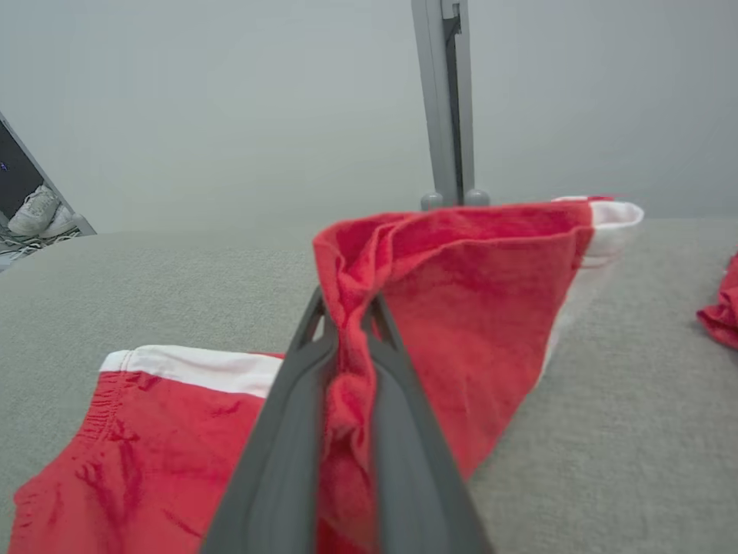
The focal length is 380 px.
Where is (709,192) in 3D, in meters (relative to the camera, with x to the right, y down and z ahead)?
(0.457, -0.113, 0.511)

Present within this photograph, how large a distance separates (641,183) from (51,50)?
3.385 feet

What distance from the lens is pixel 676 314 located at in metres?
0.22

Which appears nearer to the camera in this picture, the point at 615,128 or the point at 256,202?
the point at 615,128

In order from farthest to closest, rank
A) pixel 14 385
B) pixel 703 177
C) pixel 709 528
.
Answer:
1. pixel 703 177
2. pixel 14 385
3. pixel 709 528

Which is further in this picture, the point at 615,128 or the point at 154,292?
the point at 615,128

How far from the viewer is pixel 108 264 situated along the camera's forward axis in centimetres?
42.5

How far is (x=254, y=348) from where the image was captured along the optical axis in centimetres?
25.8

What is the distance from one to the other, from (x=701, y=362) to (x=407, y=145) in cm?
48.5

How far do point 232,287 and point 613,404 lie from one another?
0.28 metres

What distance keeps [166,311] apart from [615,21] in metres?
0.56

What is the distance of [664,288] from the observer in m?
0.24

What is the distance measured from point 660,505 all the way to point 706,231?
0.746 ft

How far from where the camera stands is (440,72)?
0.51 metres

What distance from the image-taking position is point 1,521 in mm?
197

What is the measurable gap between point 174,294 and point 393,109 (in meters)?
0.41

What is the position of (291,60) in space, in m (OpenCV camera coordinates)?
(-0.117, -0.326, 0.553)

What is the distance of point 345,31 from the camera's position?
19.99 inches

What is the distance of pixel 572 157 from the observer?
0.54 meters

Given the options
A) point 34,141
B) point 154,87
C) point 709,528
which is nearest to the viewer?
point 709,528

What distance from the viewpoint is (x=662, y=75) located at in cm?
44.2

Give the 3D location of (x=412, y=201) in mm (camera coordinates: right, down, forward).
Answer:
(73, -132, 655)

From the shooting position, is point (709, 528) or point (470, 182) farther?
point (470, 182)
